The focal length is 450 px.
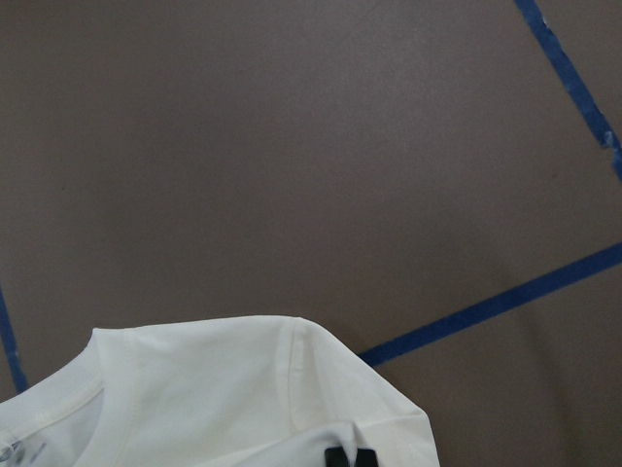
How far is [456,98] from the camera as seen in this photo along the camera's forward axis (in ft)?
0.894

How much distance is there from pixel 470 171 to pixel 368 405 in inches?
5.74

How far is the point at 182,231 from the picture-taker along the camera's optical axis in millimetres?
296

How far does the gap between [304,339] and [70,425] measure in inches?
6.64

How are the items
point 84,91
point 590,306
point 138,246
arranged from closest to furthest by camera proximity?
1. point 590,306
2. point 138,246
3. point 84,91

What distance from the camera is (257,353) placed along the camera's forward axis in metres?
0.271

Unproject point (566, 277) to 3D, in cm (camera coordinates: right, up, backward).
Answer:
(14.0, -2.5, -24.7)

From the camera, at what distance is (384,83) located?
28.3 cm

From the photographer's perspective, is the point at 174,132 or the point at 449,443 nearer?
the point at 449,443

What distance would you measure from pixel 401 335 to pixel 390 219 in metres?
0.068

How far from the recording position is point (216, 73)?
0.307 meters

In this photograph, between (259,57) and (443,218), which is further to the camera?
(259,57)

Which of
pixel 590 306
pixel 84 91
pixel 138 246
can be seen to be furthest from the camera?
pixel 84 91

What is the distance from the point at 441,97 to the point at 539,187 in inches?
3.07

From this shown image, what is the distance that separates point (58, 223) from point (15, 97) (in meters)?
0.109

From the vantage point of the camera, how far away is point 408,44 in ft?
0.928

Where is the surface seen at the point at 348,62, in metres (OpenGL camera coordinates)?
(0.023, 0.109, -0.289)

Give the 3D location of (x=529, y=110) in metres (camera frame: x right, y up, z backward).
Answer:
(0.127, 0.071, -0.263)

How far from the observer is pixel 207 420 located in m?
0.273

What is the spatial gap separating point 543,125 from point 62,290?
1.067 feet

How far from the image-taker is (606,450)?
0.232 meters

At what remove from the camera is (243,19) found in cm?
30.9

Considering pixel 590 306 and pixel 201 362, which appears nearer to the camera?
pixel 590 306
